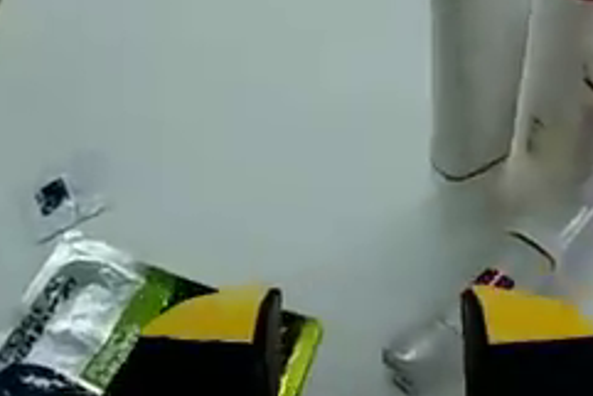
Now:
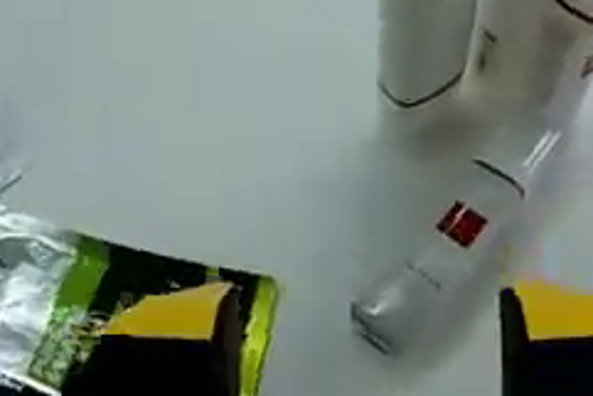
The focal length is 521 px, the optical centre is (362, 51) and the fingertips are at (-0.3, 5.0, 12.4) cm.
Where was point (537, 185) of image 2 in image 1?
[570, 257]
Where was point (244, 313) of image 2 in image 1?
[287, 339]
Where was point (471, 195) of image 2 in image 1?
[503, 262]
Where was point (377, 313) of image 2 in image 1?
[408, 359]
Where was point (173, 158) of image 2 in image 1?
[243, 210]
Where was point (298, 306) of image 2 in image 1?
[336, 349]
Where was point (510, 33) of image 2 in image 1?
[553, 116]
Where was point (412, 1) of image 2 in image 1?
[455, 88]
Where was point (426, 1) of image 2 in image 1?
[469, 88]
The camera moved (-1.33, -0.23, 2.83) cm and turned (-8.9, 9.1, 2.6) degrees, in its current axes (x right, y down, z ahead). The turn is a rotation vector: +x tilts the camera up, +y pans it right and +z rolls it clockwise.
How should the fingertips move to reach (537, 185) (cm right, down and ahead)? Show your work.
Same point in image 1: (570, 257)
Lens distortion: too large to triangulate
Depth by eye ~ 23.3 cm
Right of the camera ~ 8.4 cm
Down from the camera ~ 6.4 cm
From the fingertips = (right, down, depth) - fingertips = (8.4, 6.4, 23.3) - (-0.3, 5.0, 12.4) = (8.7, 1.4, 10.9) cm
Would closing now pinch that exact spot? no
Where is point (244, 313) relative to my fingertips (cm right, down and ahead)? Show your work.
Same point in image 1: (287, 339)
Lens distortion: too large to triangulate
Depth by eye ~ 18.7 cm
Right of the camera ~ -4.7 cm
Down from the camera ~ 10.6 cm
From the fingertips = (right, down, depth) - fingertips = (-4.7, 10.6, 18.7) - (-0.3, 5.0, 12.4) = (-4.4, 5.6, 6.3) cm
Would closing now pinch that exact spot? no
